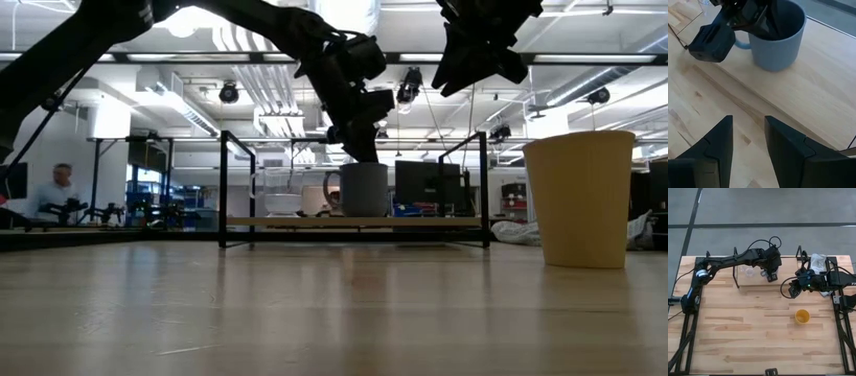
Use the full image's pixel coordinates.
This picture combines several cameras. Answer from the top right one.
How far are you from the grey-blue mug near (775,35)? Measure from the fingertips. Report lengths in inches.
approx. 6.6 inches
